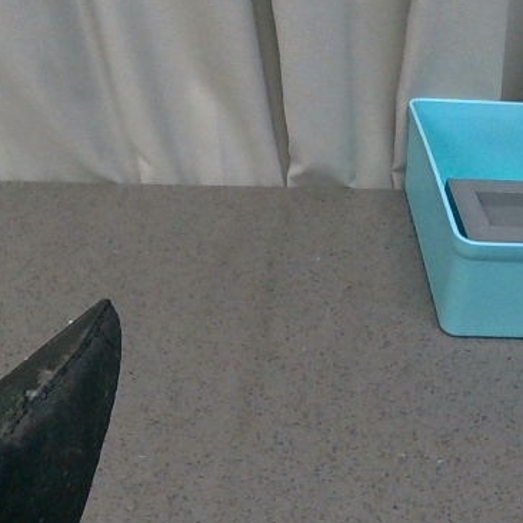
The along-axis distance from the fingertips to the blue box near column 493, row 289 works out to 25.0cm.
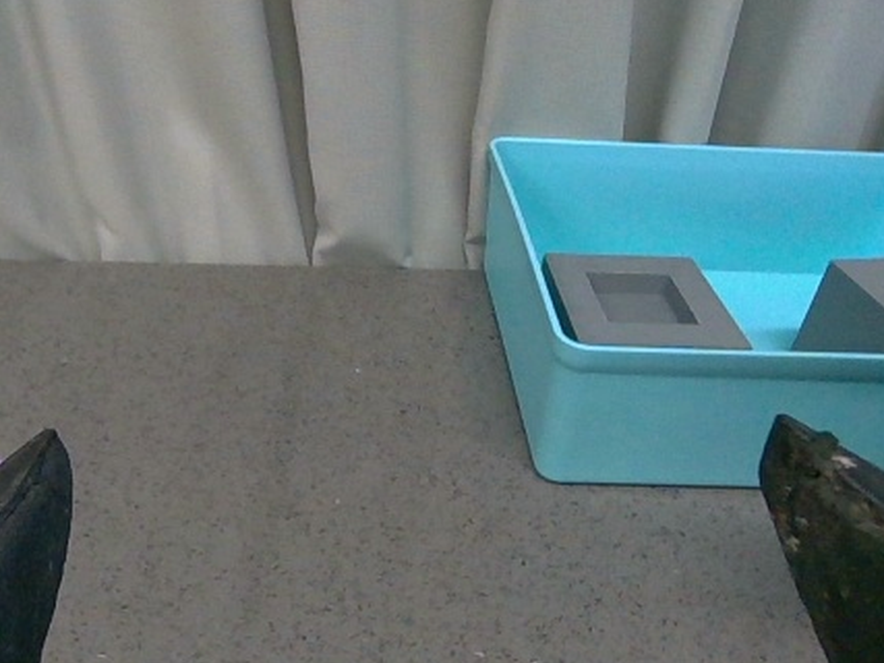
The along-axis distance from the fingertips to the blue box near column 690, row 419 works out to 25.0cm.
